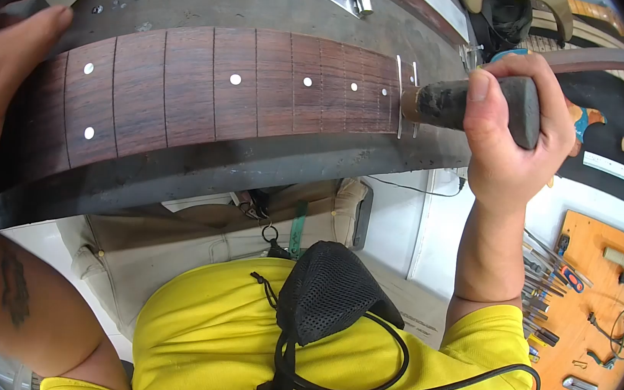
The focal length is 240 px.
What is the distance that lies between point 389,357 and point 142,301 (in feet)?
1.110

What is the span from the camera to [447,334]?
240mm

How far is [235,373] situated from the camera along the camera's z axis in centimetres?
14.2

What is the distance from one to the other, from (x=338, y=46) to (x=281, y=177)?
0.096 meters

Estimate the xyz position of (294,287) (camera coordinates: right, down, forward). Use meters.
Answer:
(-0.017, 0.092, 0.223)

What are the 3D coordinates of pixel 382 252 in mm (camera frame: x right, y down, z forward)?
(306, 249, 966)

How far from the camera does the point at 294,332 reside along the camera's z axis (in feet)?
0.600

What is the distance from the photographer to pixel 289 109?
0.118 meters

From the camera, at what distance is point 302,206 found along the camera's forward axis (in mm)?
418

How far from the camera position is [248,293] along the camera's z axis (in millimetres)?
255

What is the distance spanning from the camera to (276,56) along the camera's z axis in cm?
10.5

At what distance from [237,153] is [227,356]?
0.172 meters

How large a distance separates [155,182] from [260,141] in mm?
69

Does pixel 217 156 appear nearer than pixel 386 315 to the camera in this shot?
Yes

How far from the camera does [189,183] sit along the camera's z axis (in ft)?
0.410

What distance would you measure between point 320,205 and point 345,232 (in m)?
0.084

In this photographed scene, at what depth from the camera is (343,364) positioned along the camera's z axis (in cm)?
16.5

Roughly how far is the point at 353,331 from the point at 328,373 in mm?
62

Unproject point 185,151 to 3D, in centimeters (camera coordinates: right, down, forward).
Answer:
(-7.2, -2.5, 11.9)
